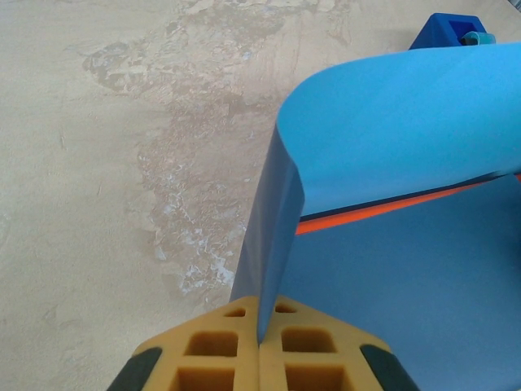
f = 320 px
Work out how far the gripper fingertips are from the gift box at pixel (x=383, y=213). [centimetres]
7.3 centimetres in a straight line.
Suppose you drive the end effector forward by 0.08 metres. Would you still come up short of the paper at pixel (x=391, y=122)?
no
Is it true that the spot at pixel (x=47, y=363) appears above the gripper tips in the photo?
No.
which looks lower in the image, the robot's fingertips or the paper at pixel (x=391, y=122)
The robot's fingertips are lower in the image.
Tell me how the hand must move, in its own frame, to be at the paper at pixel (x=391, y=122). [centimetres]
Move 4.6 centimetres to the right, 4.5 centimetres up and 4.3 centimetres forward.
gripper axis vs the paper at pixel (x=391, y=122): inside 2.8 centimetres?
no
